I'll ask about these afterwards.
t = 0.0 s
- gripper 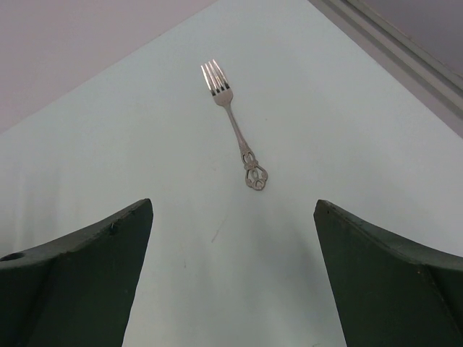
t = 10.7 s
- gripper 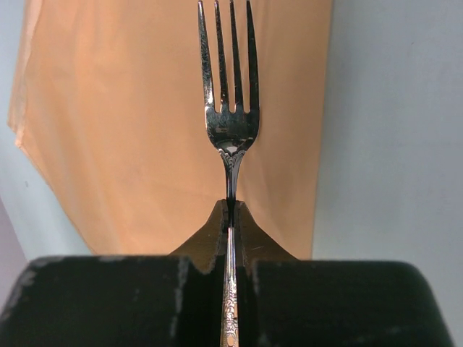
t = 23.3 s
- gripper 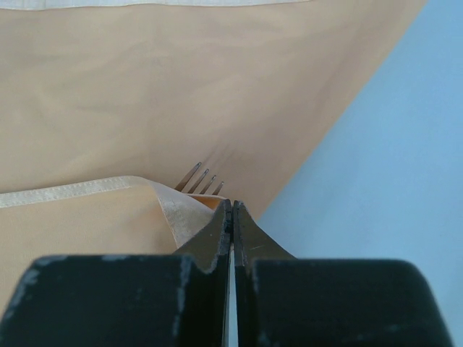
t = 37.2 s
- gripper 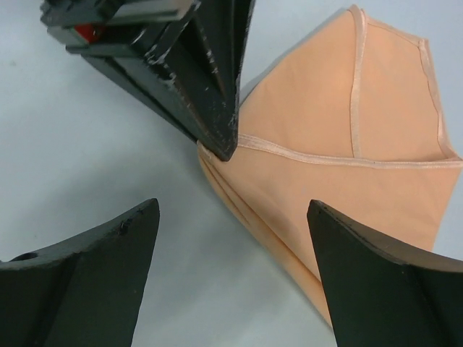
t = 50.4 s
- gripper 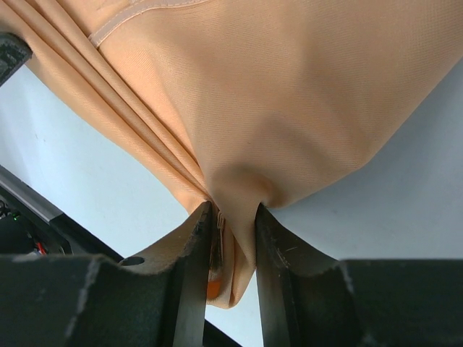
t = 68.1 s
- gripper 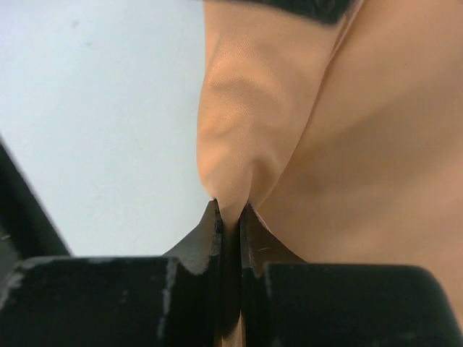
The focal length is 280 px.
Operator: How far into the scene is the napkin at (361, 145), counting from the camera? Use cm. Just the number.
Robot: 14.0
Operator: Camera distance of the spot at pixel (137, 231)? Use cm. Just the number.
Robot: 17.8
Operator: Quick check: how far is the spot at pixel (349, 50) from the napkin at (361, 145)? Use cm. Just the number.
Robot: 4.6
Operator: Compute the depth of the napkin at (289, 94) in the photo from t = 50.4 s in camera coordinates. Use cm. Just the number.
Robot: 10.5
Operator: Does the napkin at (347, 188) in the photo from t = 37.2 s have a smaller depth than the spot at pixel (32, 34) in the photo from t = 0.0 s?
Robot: Yes
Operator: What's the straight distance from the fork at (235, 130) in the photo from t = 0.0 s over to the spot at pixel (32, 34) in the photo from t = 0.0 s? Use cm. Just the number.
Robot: 36.0
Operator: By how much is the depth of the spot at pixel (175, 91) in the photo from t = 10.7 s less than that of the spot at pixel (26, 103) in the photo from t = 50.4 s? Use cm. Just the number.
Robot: 9.5
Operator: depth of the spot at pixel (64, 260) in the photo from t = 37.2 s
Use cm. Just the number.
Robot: 7.3
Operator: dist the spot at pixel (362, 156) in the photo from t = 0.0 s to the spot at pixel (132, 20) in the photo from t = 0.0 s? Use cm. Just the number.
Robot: 42.0
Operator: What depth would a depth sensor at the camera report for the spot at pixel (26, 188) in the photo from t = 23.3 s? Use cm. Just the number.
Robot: 17.5
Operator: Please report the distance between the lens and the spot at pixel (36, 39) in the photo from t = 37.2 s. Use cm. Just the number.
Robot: 15.9
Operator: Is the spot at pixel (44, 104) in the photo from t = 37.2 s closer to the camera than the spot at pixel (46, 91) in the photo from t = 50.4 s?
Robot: Yes
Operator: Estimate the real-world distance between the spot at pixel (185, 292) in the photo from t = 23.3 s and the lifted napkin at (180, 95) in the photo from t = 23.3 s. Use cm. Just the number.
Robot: 18.0
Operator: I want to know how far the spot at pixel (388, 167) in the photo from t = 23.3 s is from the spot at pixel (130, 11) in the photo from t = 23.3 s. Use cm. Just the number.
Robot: 22.0
